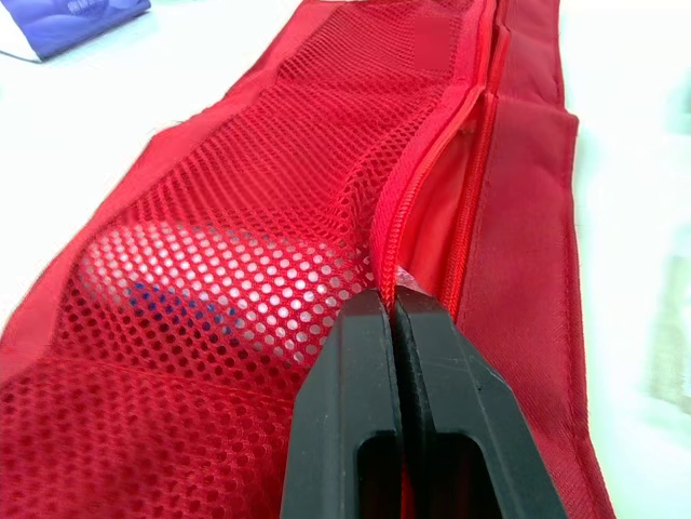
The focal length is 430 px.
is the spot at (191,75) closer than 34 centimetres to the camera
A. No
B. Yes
B
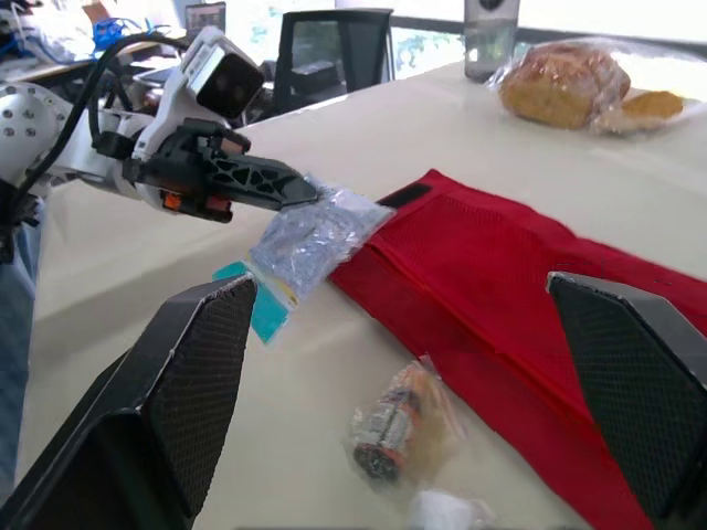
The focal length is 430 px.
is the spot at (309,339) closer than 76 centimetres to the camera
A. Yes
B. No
A
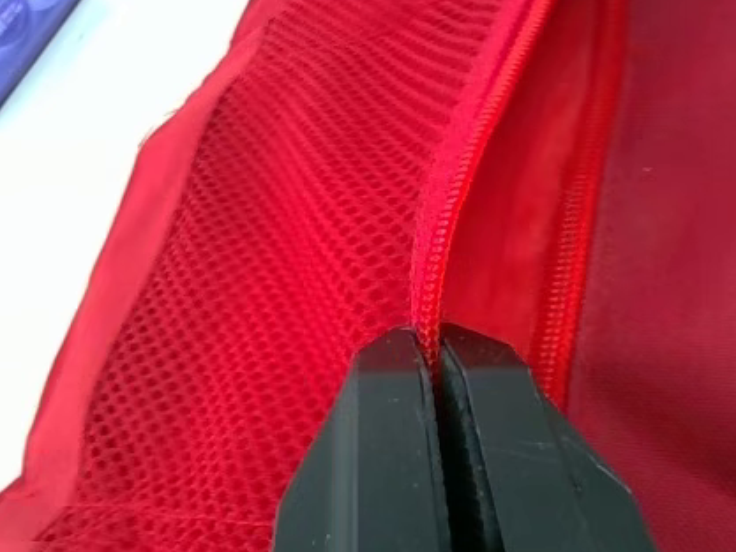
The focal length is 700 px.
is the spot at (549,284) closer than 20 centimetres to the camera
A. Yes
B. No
A
